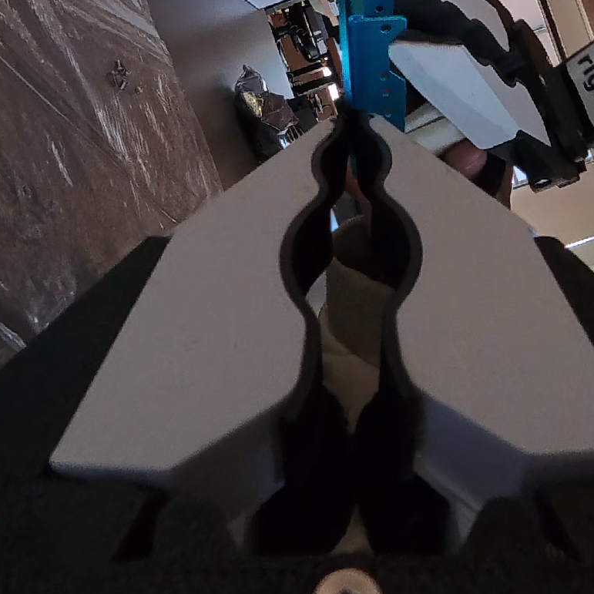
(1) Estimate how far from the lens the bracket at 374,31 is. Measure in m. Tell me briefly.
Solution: 0.124 meters or so.
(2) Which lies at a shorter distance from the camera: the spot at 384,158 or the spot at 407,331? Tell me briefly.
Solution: The spot at 407,331, I think.
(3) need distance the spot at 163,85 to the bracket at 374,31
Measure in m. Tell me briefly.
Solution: About 0.243 meters, straight-line.
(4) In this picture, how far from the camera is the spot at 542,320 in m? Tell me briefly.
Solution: About 0.080 meters.
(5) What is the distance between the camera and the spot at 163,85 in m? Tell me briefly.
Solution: Its depth is about 0.341 meters.
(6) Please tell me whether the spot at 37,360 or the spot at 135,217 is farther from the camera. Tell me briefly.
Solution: the spot at 135,217
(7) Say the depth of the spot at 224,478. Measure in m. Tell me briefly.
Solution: Approximately 0.072 meters.
